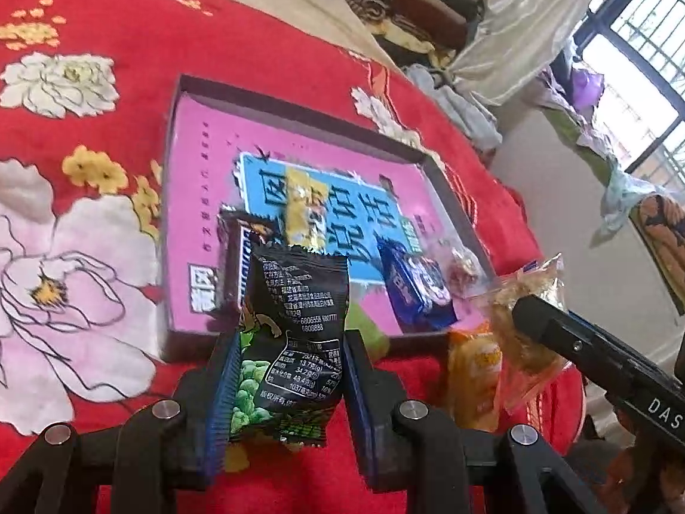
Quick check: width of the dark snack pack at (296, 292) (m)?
About 0.030 meters.

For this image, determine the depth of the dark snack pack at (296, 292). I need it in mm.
About 102 millimeters.

